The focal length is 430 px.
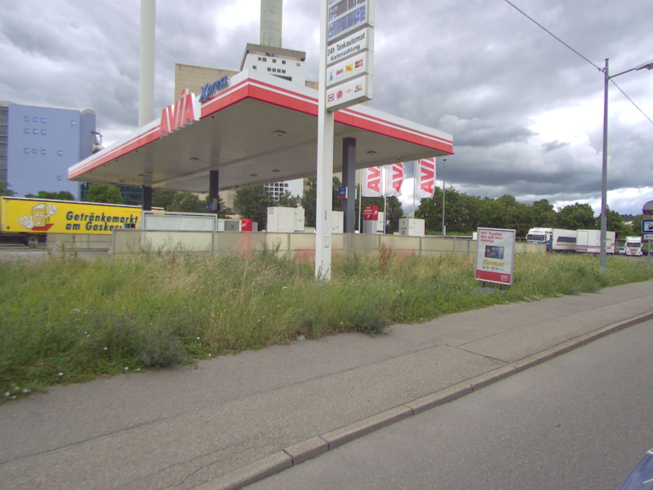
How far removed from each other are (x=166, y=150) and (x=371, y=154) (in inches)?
367

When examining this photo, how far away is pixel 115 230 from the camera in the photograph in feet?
31.4

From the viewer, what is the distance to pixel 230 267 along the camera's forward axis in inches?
322

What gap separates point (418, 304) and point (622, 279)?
11540 millimetres

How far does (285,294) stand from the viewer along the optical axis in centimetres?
655

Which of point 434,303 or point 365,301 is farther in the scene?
point 434,303

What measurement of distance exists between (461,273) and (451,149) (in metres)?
8.70

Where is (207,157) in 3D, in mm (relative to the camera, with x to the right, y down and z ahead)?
(-5788, -4102, 20696)

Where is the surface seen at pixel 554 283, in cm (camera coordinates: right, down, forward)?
(610, 98, 1162)

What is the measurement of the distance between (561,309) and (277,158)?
14550 millimetres

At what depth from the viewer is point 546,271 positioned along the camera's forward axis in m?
13.2

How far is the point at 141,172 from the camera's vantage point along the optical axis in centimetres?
2588

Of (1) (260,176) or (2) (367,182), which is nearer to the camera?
(1) (260,176)

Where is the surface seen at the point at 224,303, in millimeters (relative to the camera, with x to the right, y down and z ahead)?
(-1479, 820, 6205)

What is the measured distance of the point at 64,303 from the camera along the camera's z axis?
16.6 ft

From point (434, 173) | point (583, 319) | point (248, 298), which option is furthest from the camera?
point (434, 173)

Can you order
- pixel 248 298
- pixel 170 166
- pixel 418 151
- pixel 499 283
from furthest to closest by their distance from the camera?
pixel 170 166, pixel 418 151, pixel 499 283, pixel 248 298

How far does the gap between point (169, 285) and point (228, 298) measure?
162 centimetres

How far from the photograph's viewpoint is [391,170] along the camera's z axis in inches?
1523

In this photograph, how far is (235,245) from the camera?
1157 centimetres

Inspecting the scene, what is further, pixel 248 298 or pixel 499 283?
pixel 499 283

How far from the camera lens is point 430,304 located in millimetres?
8011

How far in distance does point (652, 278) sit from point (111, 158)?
2469 centimetres
